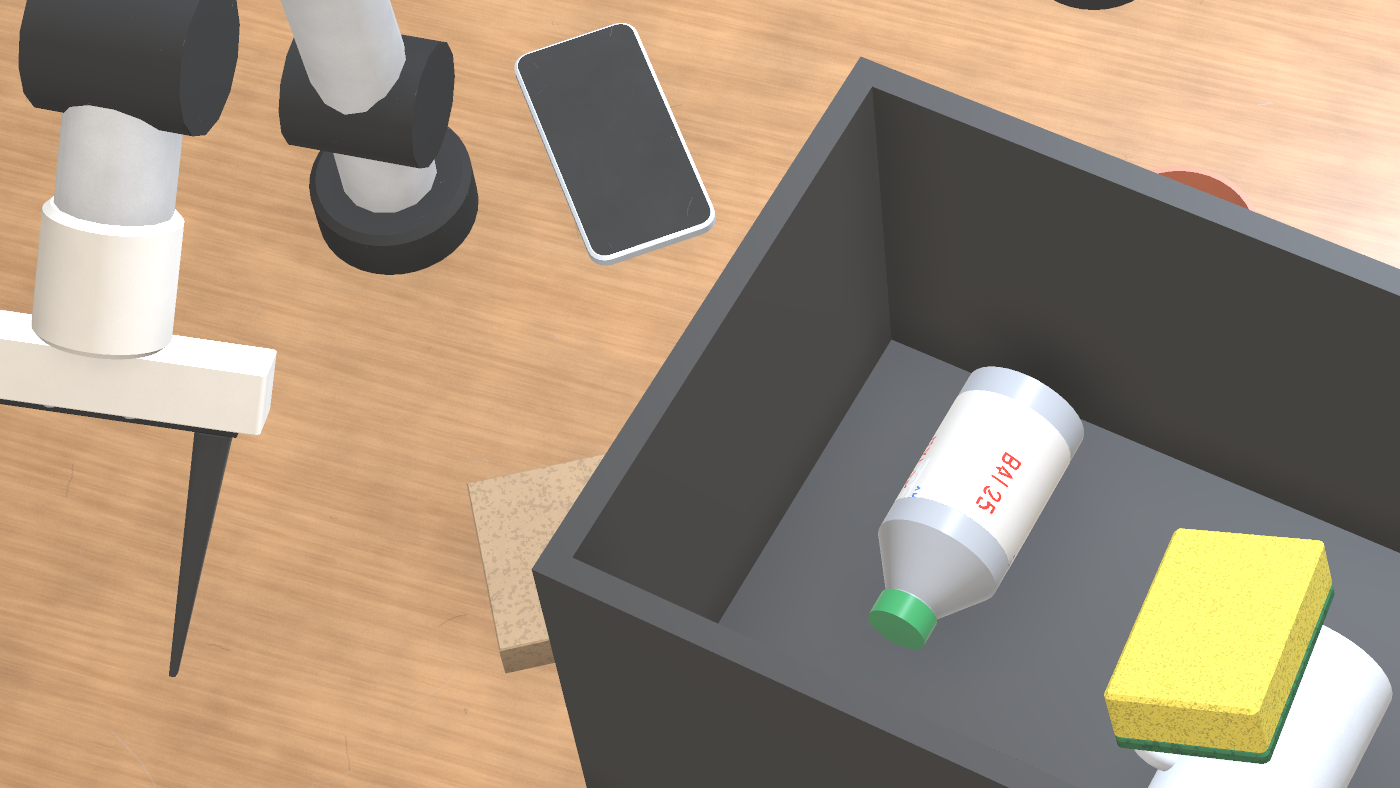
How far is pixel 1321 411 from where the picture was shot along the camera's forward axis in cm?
175.3

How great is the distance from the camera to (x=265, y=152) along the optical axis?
2.01 m

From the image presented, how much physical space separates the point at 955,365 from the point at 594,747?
295 millimetres

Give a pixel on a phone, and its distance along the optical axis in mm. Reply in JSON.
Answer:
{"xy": [614, 144], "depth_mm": 1980}

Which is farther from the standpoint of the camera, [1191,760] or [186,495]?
[186,495]

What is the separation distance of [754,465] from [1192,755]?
26.3cm

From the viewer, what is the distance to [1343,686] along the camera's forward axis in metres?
1.71

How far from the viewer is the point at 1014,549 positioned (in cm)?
180.0

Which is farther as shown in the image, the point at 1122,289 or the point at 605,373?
the point at 605,373

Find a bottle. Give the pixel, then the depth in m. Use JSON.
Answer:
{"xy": [971, 501], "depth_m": 1.785}

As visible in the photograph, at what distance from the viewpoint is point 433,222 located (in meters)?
1.93

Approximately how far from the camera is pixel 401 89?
185.4cm

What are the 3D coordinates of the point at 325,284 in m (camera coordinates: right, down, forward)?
(-0.194, -0.057, 1.959)

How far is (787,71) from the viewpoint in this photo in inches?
78.97

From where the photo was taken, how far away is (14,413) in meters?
1.93

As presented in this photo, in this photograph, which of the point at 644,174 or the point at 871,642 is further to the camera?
the point at 644,174

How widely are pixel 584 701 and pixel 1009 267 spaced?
0.970ft

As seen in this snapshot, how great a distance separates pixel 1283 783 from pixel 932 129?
33.6cm

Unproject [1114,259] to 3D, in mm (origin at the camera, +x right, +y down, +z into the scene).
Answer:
(191, -62, 1739)
